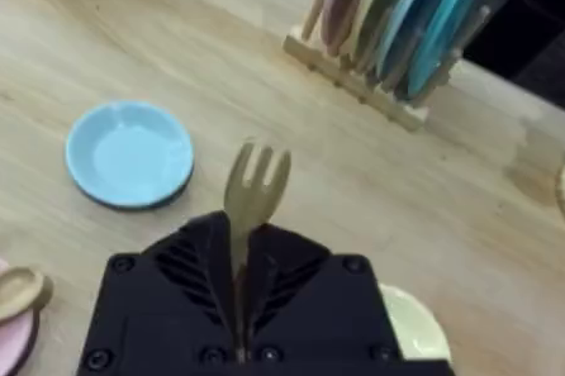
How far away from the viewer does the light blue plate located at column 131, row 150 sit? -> about 302 millimetres
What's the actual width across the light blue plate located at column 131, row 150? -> about 78 millimetres
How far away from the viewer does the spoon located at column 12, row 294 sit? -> about 235 millimetres
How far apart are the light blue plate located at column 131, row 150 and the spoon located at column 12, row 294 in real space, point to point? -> about 114 millimetres
